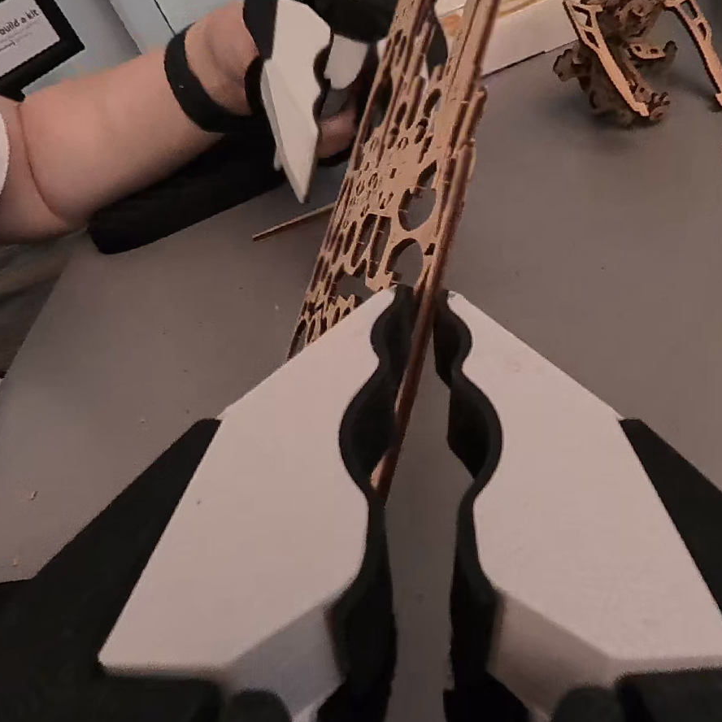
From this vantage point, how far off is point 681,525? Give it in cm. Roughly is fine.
7

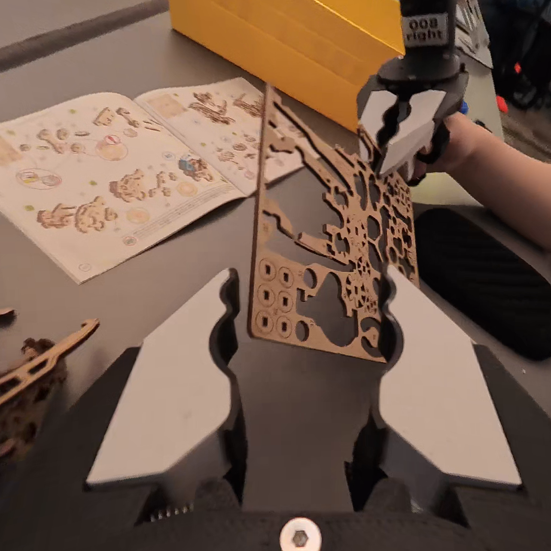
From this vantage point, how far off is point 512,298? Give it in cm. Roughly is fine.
32

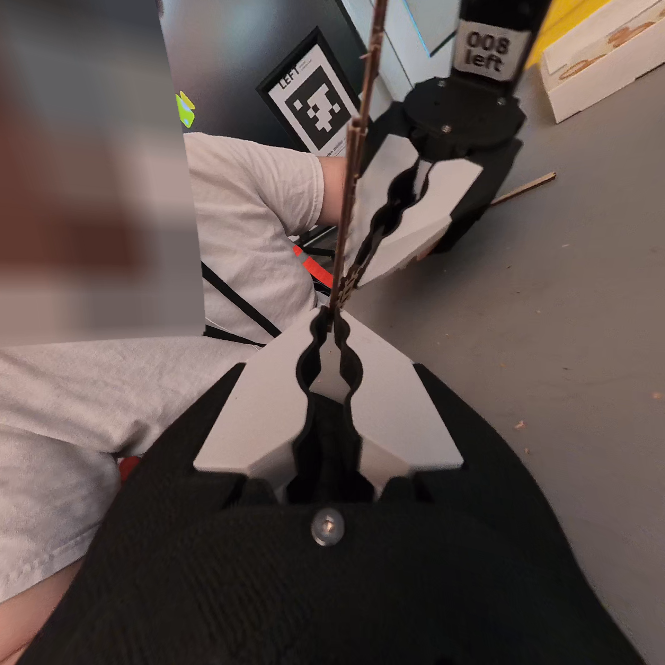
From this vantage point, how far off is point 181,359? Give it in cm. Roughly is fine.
30

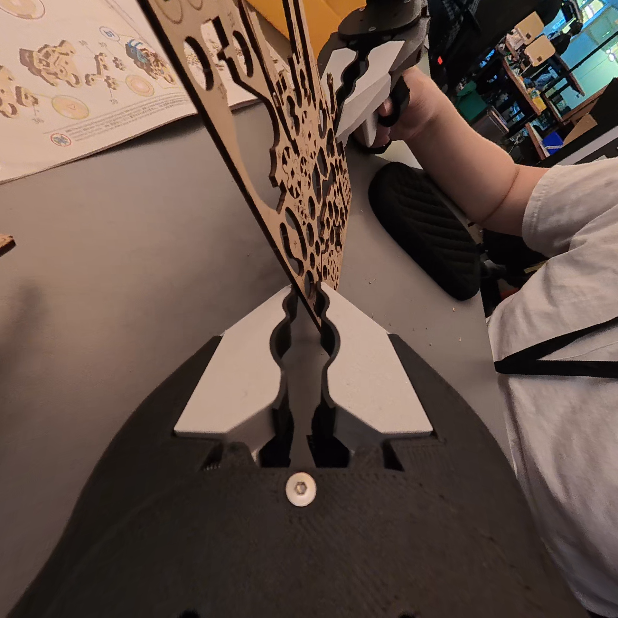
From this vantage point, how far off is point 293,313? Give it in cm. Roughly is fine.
12

